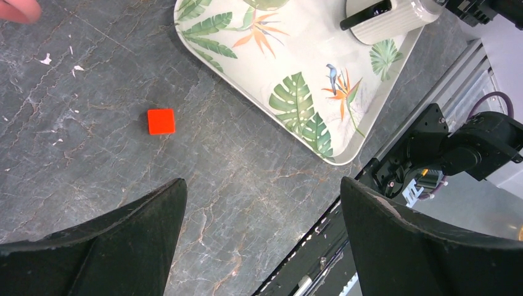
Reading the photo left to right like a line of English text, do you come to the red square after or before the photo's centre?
before
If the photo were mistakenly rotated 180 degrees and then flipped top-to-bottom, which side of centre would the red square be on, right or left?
right
